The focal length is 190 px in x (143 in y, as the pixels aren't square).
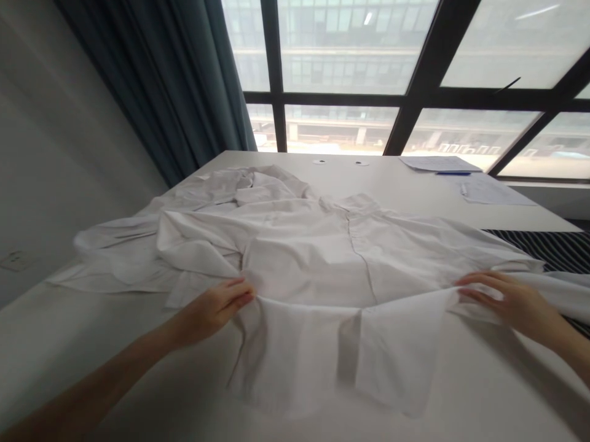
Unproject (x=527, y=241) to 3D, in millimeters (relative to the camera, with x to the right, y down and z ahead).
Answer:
(540, 62, 409)

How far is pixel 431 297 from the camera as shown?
0.875ft

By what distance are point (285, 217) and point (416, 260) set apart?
31.5 cm

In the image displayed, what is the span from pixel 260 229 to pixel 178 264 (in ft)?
0.55

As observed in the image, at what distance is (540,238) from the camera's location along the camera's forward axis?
1.348ft

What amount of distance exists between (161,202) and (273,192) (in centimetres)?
32.8

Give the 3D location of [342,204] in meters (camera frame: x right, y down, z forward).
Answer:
(0.145, -0.066, 0.568)

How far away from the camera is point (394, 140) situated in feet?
4.09

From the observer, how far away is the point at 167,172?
1402mm

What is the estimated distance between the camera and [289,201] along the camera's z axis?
502mm

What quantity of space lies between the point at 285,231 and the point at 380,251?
217mm

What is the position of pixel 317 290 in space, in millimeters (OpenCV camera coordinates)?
(42, 170, 349)

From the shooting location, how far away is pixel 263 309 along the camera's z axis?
0.27 meters

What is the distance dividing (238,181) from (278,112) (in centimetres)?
92.8

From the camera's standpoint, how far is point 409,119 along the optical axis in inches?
44.54

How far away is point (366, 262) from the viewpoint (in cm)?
33.5

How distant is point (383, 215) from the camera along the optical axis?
1.713 ft

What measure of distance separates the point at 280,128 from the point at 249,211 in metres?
1.15
